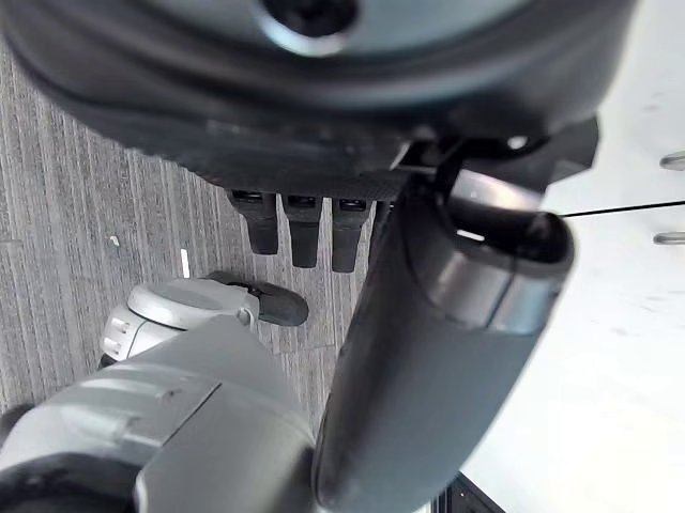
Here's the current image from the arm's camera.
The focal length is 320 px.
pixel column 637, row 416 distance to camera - 312 mm
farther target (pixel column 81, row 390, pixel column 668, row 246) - pixel column 668, row 246
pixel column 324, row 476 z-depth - 85 mm
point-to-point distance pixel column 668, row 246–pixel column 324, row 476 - 339 mm
